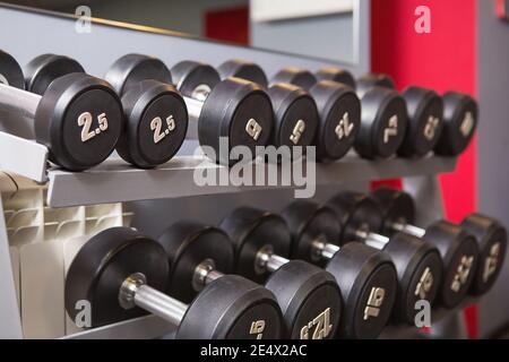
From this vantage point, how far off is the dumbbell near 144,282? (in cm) 106.7
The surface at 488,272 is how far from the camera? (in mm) 1364
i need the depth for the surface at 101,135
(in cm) 87.9
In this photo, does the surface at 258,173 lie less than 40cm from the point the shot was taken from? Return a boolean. false
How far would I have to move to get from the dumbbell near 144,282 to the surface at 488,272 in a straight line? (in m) 0.590
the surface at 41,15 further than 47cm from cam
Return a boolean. true
